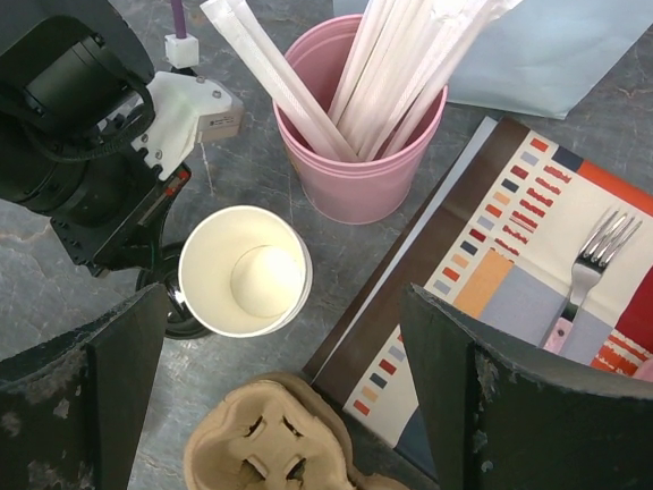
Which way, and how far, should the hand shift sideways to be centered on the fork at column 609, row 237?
right: 0.277 metres
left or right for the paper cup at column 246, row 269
left
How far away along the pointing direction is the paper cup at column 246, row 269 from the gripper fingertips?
approx. 0.144 metres
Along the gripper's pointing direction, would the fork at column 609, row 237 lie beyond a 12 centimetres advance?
yes
